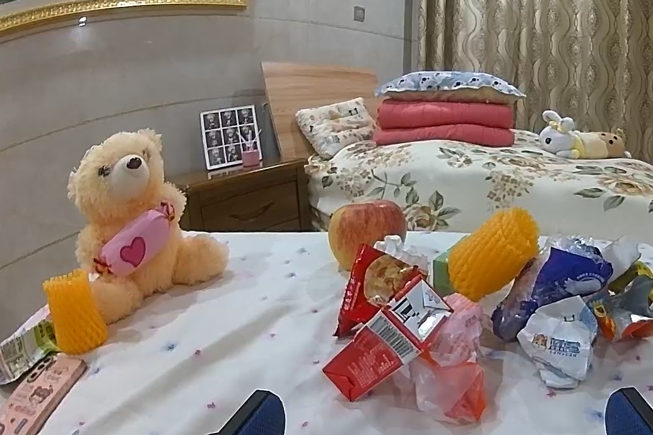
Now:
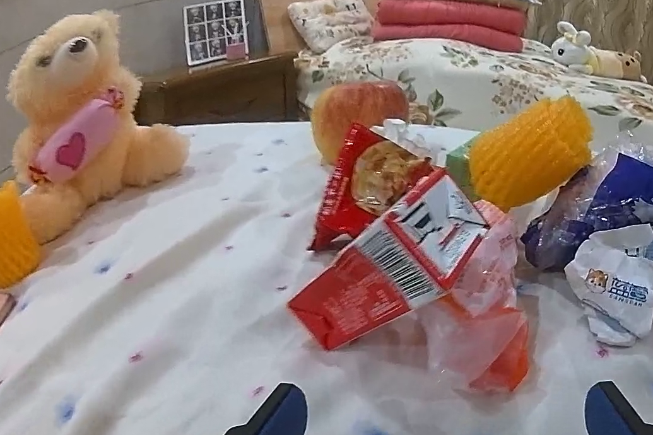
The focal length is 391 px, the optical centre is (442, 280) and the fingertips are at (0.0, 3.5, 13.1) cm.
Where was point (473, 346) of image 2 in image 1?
[444, 387]
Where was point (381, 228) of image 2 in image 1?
[381, 315]
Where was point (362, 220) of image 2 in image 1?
[371, 312]
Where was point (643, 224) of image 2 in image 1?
[575, 296]
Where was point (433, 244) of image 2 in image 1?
[413, 323]
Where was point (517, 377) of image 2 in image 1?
[478, 410]
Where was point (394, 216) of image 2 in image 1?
[388, 307]
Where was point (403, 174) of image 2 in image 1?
[399, 278]
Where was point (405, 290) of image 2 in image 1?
[398, 352]
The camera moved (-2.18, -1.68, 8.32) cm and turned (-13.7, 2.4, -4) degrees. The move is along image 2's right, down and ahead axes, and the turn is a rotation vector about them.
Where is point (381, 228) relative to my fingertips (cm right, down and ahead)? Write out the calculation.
Match in image 1: (381, 315)
Lens distortion: small
With the camera's turn undone = (381, 315) rotated by (13.7, -2.4, 4) degrees = (364, 216)
Parallax in x = 364 - 381 = -17 px
Pixels from centre = 364 - 442 = -78 px
Depth = (focal length * move right - pixels from centre * move ahead) / parallax = (391 * (-2.18) - (-78) * 8.32) / (-17) = (-852.38 - (-648.96)) / (-17) = -203.42 / (-17) = 12.0 cm
Right of the camera = (x - centre x) * depth / focal length = (381 - 442) * 12.0 / 391 = -1.9 cm
Down from the camera = (y - centre y) * depth / focal length = (228 - 280) * 12.0 / 391 = -1.6 cm
From the fingertips = (right, down, depth) - fingertips = (-1.9, -1.6, 12.0) - (0.0, 3.5, 13.1) = (-1.9, -5.1, -1.1) cm
If I closed now, would that point be between the fingertips? no
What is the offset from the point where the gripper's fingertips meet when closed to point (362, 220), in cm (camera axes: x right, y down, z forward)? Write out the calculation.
Match in image 1: (371, 312)
Lens distortion: small
With the camera's turn undone = (371, 312) rotated by (13.7, -2.4, 4) degrees = (354, 212)
Parallax in x = 354 - 362 = -8 px, too small to triangulate
Estimated depth ~ 21.1 cm
Right of the camera = (x - centre x) * depth / focal length = (362 - 442) * 21.1 / 391 = -4.3 cm
Down from the camera = (y - centre y) * depth / focal length = (220 - 280) * 21.1 / 391 = -3.2 cm
From the fingertips = (right, down, depth) - fingertips = (-4.3, -3.2, 21.1) - (0.0, 3.5, 13.1) = (-4.3, -6.7, 8.0) cm
If I closed now, would that point be between the fingertips? no
